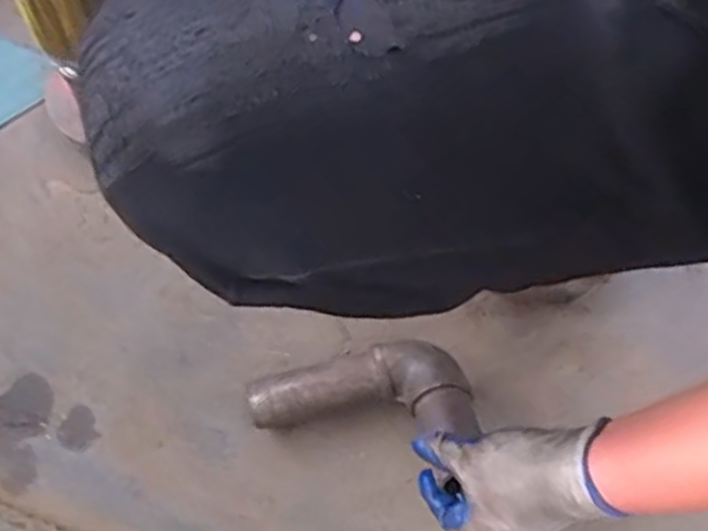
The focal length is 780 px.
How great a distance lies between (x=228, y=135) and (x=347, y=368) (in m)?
0.393

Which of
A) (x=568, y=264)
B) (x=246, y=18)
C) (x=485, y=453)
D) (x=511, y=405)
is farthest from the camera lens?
(x=511, y=405)

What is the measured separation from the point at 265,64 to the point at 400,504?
1.617 ft

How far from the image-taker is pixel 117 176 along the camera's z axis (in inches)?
13.73

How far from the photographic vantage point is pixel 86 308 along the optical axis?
72.5 cm

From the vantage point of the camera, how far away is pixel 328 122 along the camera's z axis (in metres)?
0.330

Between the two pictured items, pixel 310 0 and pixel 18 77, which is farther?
pixel 18 77

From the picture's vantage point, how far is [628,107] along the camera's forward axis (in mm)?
352

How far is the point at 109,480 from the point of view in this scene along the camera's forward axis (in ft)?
2.221

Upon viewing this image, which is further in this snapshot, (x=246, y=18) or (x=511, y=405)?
(x=511, y=405)

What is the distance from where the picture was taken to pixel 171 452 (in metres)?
0.692

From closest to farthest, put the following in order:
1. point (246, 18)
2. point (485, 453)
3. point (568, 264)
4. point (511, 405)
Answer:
point (246, 18)
point (568, 264)
point (485, 453)
point (511, 405)

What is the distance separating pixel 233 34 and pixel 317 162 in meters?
0.062

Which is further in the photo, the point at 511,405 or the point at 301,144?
the point at 511,405

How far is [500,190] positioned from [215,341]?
433 millimetres

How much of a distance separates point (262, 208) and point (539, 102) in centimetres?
12.5

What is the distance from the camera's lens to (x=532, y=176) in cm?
35.6

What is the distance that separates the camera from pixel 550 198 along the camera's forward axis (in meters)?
0.364

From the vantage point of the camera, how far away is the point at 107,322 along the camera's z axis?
0.725 meters

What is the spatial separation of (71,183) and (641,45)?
1.907 feet

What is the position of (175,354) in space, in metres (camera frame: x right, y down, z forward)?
(-0.171, 0.085, 0.721)

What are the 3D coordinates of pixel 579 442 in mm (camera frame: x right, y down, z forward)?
(146, 118, 522)

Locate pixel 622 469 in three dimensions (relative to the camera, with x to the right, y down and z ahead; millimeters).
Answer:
(159, 124, 477)
